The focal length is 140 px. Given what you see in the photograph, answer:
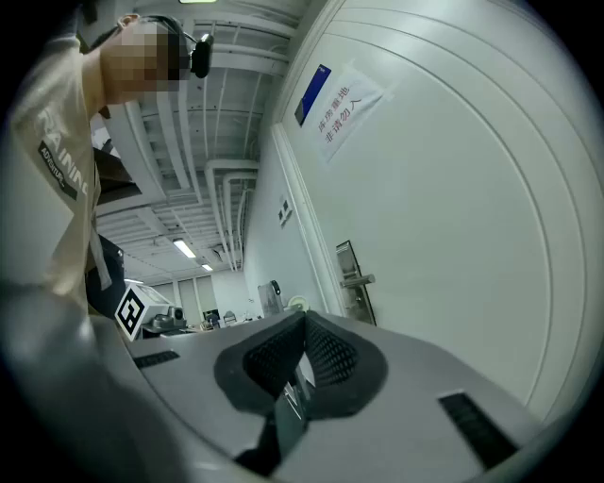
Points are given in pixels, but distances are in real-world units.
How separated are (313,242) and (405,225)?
0.379 m

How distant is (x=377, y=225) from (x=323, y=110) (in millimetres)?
490

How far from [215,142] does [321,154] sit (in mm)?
1333

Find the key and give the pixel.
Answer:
(294, 396)

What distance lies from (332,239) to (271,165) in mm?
807

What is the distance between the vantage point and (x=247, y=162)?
4.123ft

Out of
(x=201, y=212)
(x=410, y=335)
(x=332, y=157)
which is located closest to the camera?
(x=410, y=335)

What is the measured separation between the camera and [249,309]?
3561 millimetres

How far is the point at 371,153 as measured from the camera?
328 millimetres

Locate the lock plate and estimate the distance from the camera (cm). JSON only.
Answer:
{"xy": [352, 283], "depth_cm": 39.1}

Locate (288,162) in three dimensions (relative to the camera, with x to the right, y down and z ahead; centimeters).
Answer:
(-8.8, -42.6, 70.8)

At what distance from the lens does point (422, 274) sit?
267mm

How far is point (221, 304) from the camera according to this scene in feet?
11.097

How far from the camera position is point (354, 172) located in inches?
15.46

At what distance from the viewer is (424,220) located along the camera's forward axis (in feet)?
0.824

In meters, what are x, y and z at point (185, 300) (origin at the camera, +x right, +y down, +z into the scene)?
(-3.466, 1.707, 3.266)

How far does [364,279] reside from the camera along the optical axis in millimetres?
348

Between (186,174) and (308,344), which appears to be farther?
(186,174)

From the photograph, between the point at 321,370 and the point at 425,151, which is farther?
the point at 425,151
